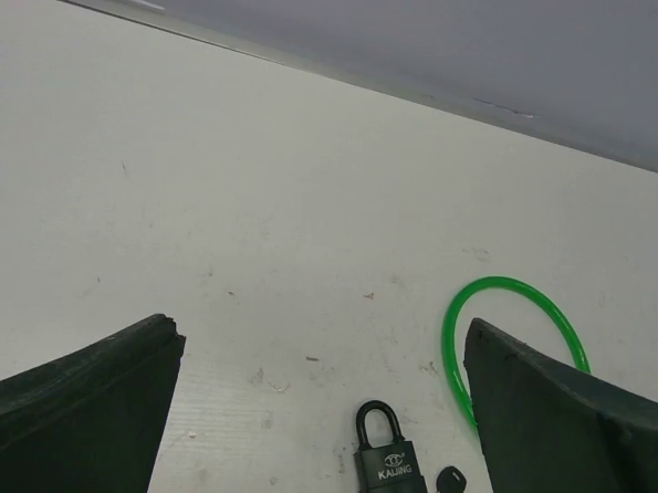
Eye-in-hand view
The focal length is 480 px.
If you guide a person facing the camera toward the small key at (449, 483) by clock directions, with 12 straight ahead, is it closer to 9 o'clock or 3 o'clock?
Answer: 9 o'clock
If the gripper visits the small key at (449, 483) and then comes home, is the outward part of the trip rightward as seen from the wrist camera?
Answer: Yes
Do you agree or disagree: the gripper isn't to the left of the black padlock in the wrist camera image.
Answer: Disagree
